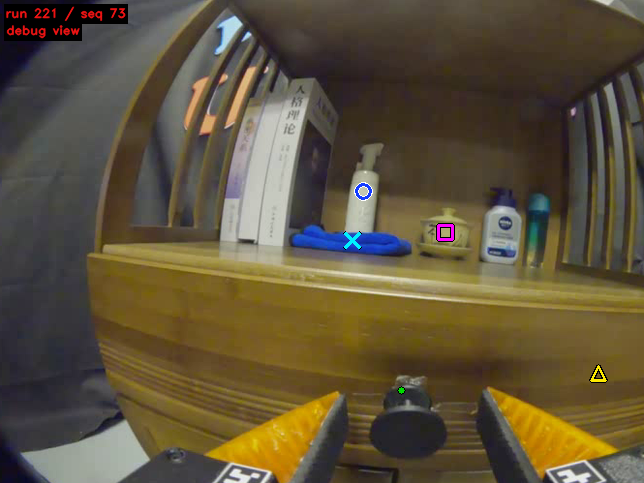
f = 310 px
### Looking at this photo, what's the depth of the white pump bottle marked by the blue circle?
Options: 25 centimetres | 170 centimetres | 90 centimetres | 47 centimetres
47 centimetres

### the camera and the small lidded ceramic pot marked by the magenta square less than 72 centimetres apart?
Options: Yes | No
Yes

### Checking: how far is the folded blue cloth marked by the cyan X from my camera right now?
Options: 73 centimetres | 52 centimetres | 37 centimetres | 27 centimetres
37 centimetres

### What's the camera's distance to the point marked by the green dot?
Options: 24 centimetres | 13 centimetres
13 centimetres

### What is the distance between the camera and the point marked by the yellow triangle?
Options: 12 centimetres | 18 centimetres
12 centimetres

